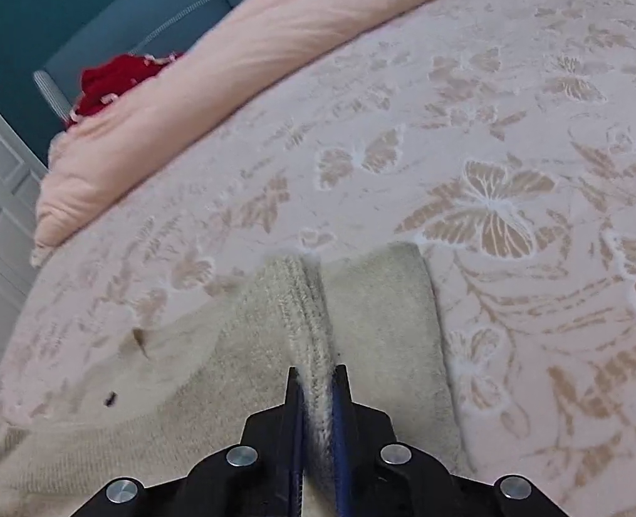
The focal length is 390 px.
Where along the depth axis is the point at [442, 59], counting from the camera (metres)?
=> 0.594 metres
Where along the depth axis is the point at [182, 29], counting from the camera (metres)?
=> 1.460 metres
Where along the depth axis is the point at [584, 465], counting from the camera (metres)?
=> 0.151 metres
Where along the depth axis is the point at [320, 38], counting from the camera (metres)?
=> 0.914 metres
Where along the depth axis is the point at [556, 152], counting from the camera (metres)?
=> 0.324 metres
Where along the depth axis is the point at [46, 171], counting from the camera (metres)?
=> 1.910 metres
